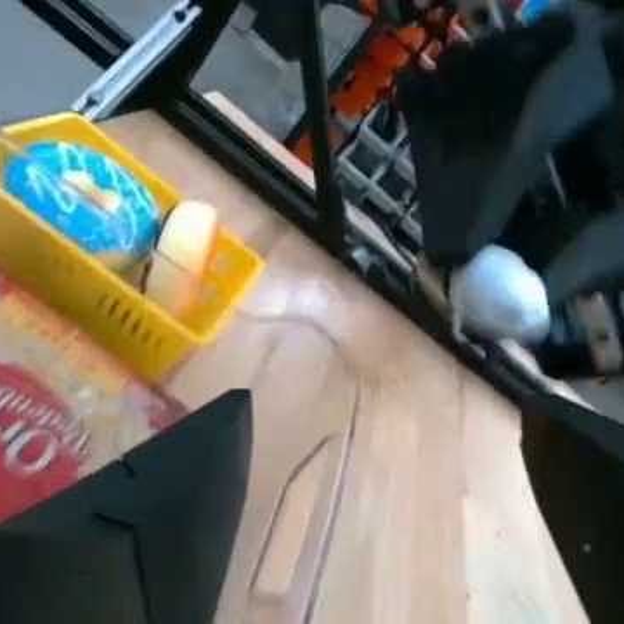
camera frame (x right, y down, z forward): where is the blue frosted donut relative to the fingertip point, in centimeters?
-11.8, -6.0, 17.1

